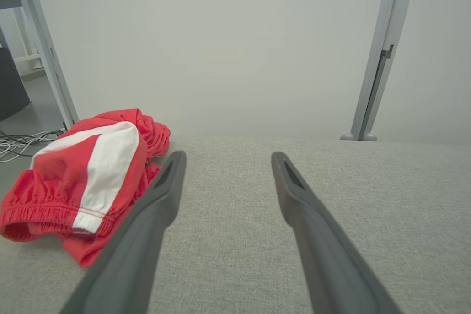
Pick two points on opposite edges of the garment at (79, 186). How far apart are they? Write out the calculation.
True size ≈ 17.8 cm
Edge pixels: (44, 235), (137, 109)
Size in pixels = √((137 − 44)² + (235 − 109)²) = 157 px
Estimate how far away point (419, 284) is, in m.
0.180
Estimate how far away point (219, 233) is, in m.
0.235
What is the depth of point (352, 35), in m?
0.570
